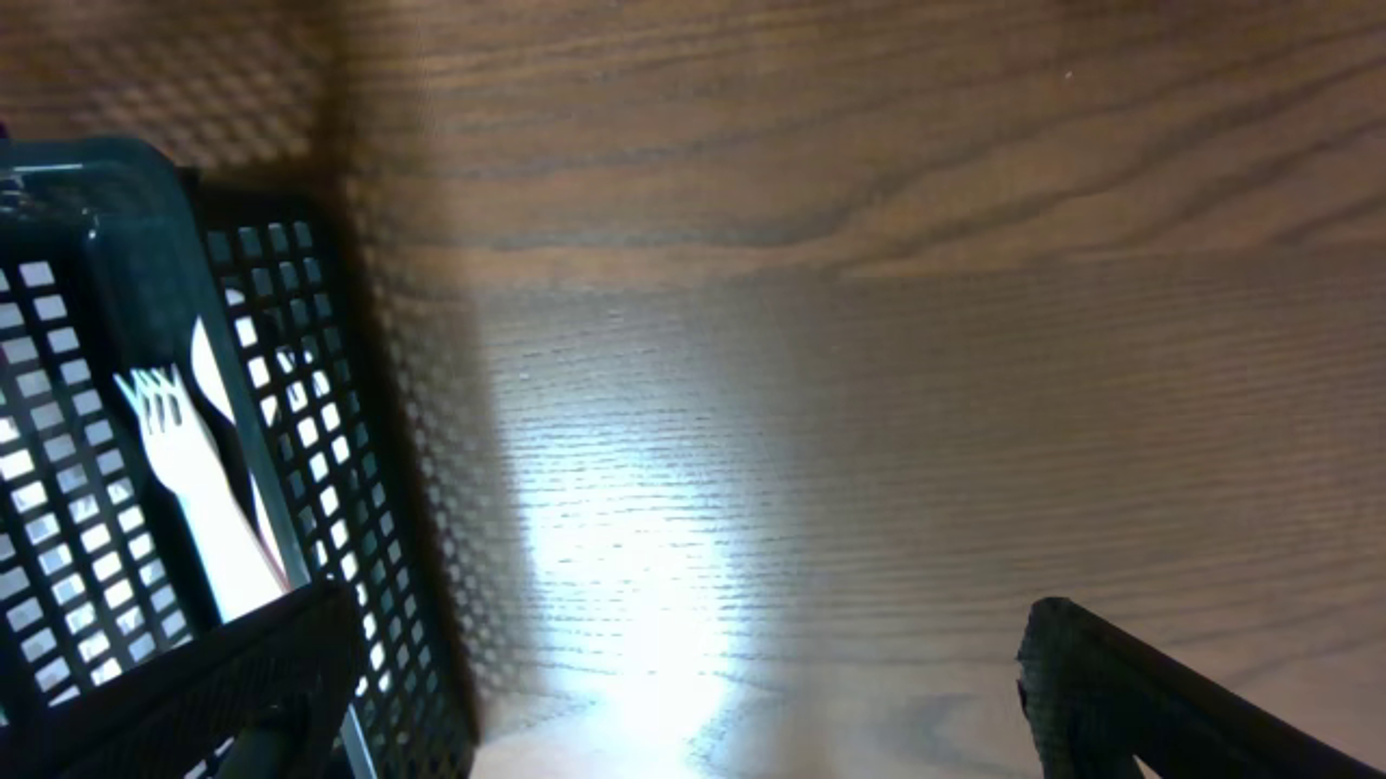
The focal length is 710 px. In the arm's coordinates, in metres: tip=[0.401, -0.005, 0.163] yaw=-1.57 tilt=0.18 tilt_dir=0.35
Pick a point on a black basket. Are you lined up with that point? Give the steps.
Black basket: at (113, 280)
Spot straight below the gripper: (717, 359)
Offset right in the image ~ -0.232 m
Offset up in the image ~ 0.027 m
Image right, in the arm's axes = (cos(yaw), sin(yaw)) = (cos(-1.57), sin(-1.57)) = (0.001, -1.000)
Image up, in the arm's axes = (-sin(yaw), cos(yaw)) = (1.000, 0.001)
Move = offset right * image right + offset up * image up = -0.232 * (0.001, -1.000) + 0.027 * (1.000, 0.001) = (0.027, 0.232) m
Target = tip + move = (0.401, -0.005) + (0.027, 0.232) = (0.428, 0.227) m
Length of the move = sqrt(0.027**2 + 0.232**2) = 0.234 m
Lined up (within 0.02 m)? 0.234 >= 0.02, so no
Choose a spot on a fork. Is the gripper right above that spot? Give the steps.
Fork: at (180, 446)
Spot straight below the gripper: (717, 359)
Offset right in the image ~ -0.209 m
Offset up in the image ~ -0.036 m
Image right, in the arm's axes = (cos(yaw), sin(yaw)) = (cos(-1.57), sin(-1.57)) = (0.001, -1.000)
Image up, in the arm's axes = (-sin(yaw), cos(yaw)) = (1.000, 0.001)
Move = offset right * image right + offset up * image up = -0.209 * (0.001, -1.000) + (-0.036) * (1.000, 0.001) = (-0.036, 0.209) m
Target = tip + move = (0.401, -0.005) + (-0.036, 0.209) = (0.365, 0.204) m
Length of the move = sqrt((-0.036)**2 + 0.209**2) = 0.212 m
Lined up (within 0.02 m)? 0.212 >= 0.02, so no
